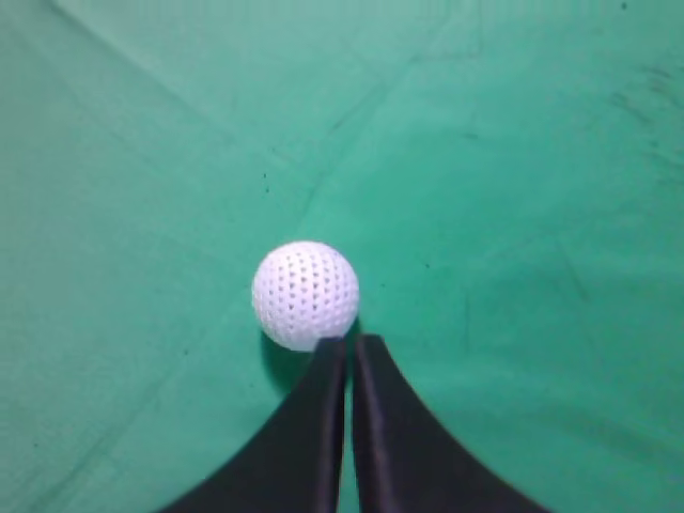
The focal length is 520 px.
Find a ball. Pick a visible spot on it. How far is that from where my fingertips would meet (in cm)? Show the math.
Where the fingertips would meet: pixel (352, 377), depth ≈ 12.0 cm
Ball: pixel (305, 285), depth ≈ 17.7 cm
Ahead = object depth - fingertip depth = 17.7 - 12.0 = 5.7 cm
Right of the fingertips ≈ -1.5 cm
Down from the fingertips ≈ -1.6 cm
Straight-line distance = √(ahead² + right² + down²) = √(5.7² + (-1.5)² + (-1.6)²) = 6.1 cm
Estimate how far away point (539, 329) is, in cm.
21.3
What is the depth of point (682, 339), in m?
0.21
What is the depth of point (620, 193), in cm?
22.1
